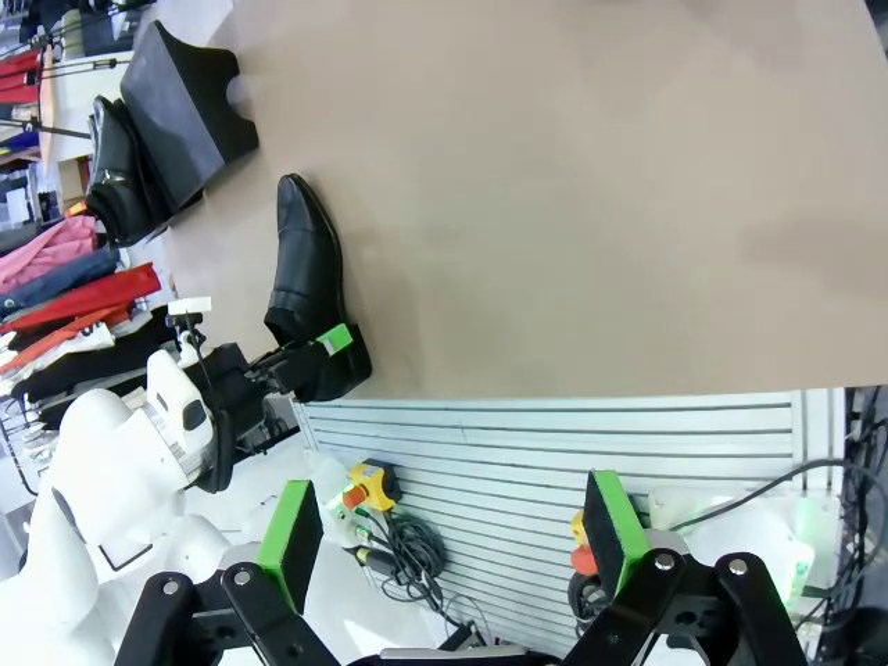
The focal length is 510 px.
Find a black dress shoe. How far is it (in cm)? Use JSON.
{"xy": [307, 305], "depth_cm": 55.8}
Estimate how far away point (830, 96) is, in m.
0.221
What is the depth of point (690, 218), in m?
0.319
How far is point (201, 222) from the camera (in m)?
0.813
